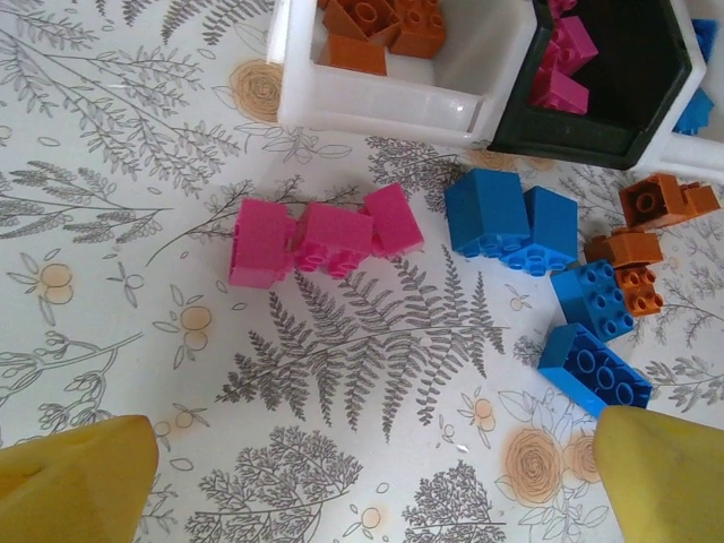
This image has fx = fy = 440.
Prompt: The blue lego at x=577, y=362 gets reached by a sideways scan starting at the image centre if the scan goes which way, left or right?
Response: Right.

Prompt: In a horizontally mirrored copy of this shot, the pink lego at x=398, y=236 sits on which side of the blue lego at x=577, y=362, left or right?
Response: Right.

Prompt: Cutting away the image from the bottom up, is the blue lego at x=577, y=362 gone before the pink lego at x=398, y=236?
Response: Yes.

Prompt: Scanning this image left to right, as in English, would you reach the black container at x=635, y=79 before or after the centre?
Response: After.

